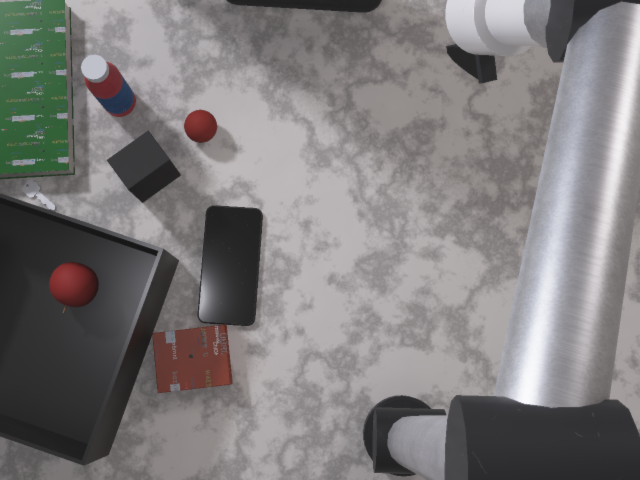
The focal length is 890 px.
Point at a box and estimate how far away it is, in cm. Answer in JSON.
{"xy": [192, 358], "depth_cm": 110.6}
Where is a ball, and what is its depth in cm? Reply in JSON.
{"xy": [200, 126], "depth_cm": 113.4}
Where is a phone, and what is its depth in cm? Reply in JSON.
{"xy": [230, 265], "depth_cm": 114.4}
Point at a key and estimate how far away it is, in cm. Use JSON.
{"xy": [35, 192], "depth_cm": 116.1}
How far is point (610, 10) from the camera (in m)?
0.558
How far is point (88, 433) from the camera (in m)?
1.119
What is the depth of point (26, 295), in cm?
114.3
